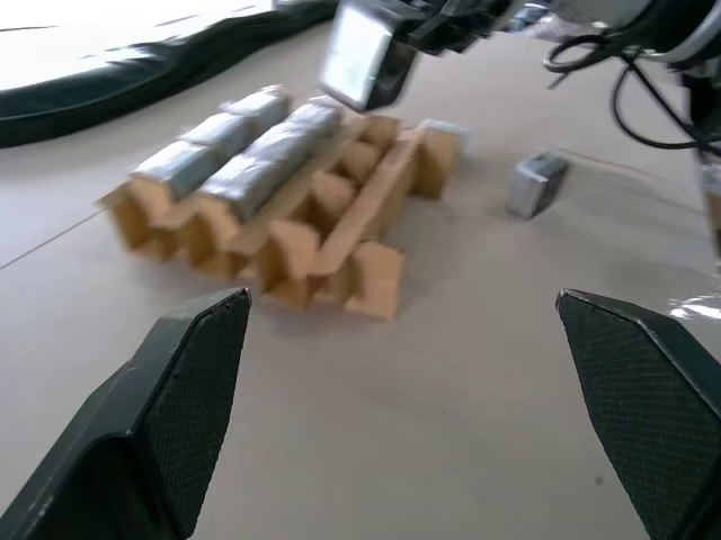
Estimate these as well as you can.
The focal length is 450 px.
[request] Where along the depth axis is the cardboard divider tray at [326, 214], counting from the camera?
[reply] Approximately 269 mm.
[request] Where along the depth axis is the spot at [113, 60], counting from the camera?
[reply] Approximately 410 mm.
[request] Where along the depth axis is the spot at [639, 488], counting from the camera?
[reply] Approximately 72 mm.
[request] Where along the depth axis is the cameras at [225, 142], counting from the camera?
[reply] Approximately 280 mm.
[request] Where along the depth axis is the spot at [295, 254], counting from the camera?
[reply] Approximately 233 mm.
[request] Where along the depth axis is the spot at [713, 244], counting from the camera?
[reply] Approximately 308 mm.
